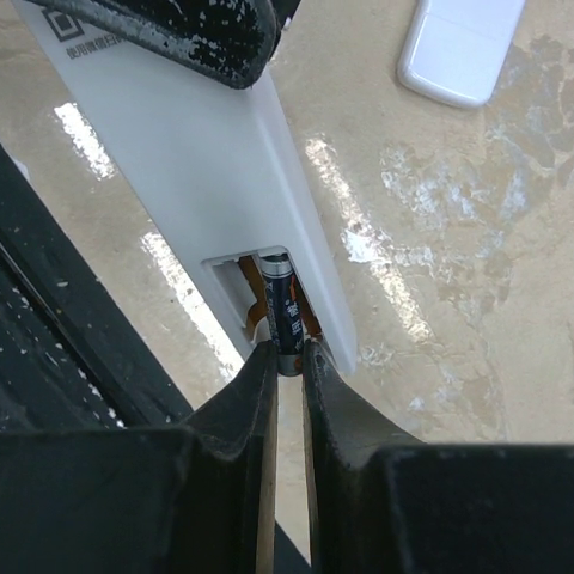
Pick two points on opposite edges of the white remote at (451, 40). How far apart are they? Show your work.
Real size: about 5.3 cm
Opposite edges: (411, 27), (504, 58)
Size in the image = sqrt((504 - 411)^2 + (58 - 27)^2) = 98 px
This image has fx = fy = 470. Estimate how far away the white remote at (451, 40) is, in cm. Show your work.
Depth = focal length * real size / size in the image = 470 * 5.3 / 98 = 25.4 cm
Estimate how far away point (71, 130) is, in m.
0.26
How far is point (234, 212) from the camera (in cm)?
10.8
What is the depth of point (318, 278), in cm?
12.3
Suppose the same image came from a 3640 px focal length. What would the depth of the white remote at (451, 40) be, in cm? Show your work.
Depth = focal length * real size / size in the image = 3640 * 5.3 / 98 = 196.9 cm
